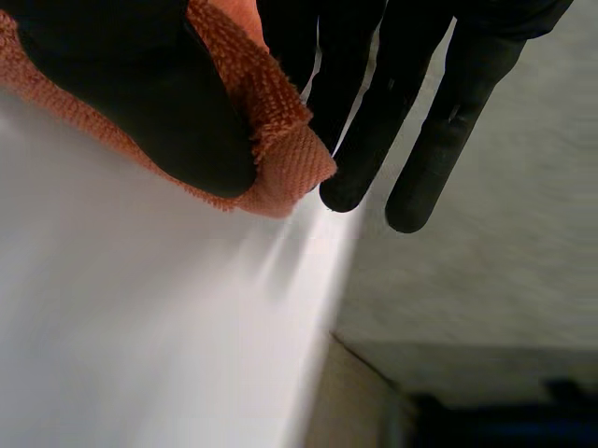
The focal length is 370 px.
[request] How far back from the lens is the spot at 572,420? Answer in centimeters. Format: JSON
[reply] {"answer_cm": 117.0}
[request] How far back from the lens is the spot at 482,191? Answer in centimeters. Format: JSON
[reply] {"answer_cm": 74.2}
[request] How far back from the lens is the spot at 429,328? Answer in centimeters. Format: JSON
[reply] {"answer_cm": 109.0}
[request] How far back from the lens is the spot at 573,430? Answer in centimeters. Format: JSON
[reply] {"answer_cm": 119.1}
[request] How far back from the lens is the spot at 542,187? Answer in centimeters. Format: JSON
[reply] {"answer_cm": 69.6}
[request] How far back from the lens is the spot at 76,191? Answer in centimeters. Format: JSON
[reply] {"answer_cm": 13.1}
